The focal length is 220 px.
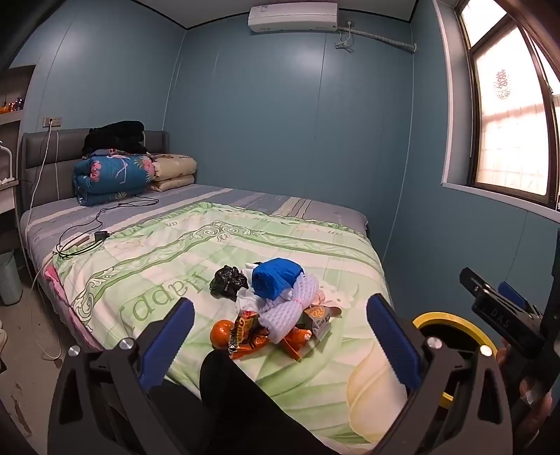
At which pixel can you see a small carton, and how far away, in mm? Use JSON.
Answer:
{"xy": [317, 320], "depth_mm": 346}

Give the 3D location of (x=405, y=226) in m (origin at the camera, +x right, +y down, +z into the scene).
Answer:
(0.948, -0.084, 1.428)

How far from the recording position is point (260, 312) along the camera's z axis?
1.224 ft

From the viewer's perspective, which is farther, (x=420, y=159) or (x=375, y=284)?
(x=420, y=159)

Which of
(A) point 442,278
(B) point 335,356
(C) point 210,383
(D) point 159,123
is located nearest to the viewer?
(C) point 210,383

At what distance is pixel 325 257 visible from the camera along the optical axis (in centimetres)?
68.9

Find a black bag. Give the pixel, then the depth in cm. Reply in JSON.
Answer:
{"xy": [228, 280], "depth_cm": 43.9}

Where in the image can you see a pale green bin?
[9,277]

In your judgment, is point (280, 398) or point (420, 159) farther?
point (420, 159)

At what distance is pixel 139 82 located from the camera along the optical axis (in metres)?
1.521

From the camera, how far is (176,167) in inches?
71.35

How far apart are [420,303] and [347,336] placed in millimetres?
826

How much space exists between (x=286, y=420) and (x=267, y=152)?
2033mm

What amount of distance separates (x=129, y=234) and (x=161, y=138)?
80.47 inches

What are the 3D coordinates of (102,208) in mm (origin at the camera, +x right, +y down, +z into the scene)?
(-1176, -194, 1050)

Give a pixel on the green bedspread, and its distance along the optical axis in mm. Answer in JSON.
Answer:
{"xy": [168, 277], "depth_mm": 491}

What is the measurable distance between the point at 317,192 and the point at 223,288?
163.5 cm

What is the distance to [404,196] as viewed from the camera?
5.144ft

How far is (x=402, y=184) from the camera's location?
5.425ft

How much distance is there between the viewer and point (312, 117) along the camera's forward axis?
171.7cm

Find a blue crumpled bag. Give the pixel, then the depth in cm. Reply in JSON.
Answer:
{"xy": [277, 282], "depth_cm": 36.1}

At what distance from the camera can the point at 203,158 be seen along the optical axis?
7.055 feet
